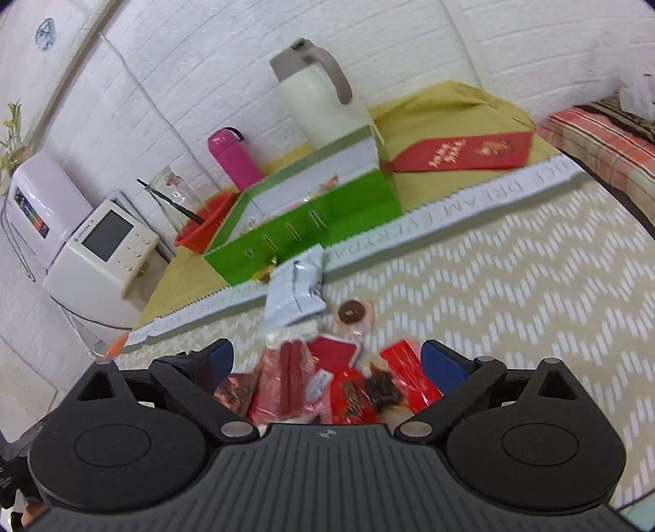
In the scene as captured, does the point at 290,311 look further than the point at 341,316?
Yes

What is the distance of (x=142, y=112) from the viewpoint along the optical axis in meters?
0.582

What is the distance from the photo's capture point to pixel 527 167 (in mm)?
282

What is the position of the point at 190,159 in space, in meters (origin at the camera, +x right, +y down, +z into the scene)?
(-0.344, -0.263, 0.669)

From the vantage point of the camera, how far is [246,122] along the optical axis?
0.606 metres

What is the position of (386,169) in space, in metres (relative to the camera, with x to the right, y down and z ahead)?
(0.073, -0.121, 0.369)

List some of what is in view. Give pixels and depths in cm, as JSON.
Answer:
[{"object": "red envelope", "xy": [467, 153], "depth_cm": 36.7}, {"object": "round brown snack", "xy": [353, 314], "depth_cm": 26.8}]

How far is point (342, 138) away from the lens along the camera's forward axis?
483 mm

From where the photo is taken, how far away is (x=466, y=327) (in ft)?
0.677

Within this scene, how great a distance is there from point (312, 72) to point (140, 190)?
598mm

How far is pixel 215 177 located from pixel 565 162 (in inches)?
28.16

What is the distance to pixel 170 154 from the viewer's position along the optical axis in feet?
2.168

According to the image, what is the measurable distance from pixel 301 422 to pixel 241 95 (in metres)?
0.624

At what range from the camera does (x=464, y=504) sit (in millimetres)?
35

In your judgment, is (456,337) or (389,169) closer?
(456,337)

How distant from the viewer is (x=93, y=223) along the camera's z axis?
2.136ft

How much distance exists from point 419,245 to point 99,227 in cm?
81.7

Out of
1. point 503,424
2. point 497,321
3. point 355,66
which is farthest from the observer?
point 355,66
